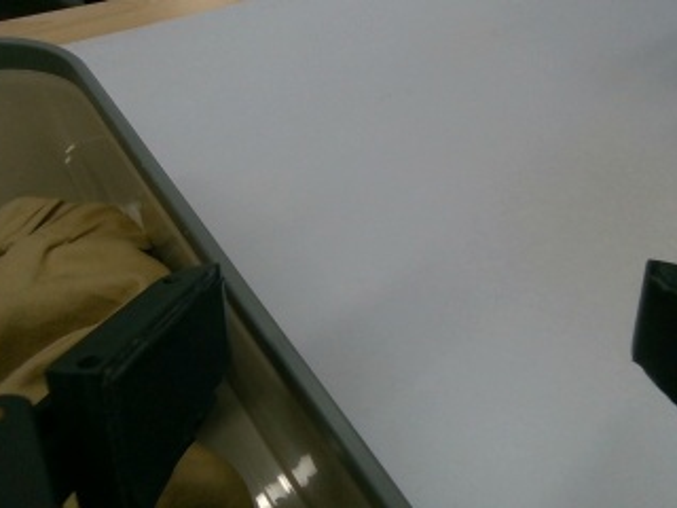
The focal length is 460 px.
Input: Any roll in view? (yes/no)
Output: no
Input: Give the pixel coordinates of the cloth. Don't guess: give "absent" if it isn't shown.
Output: column 30, row 286
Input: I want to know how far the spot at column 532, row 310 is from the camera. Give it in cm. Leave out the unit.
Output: 23.0
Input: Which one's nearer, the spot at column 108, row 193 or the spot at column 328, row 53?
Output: spot at column 108, row 193
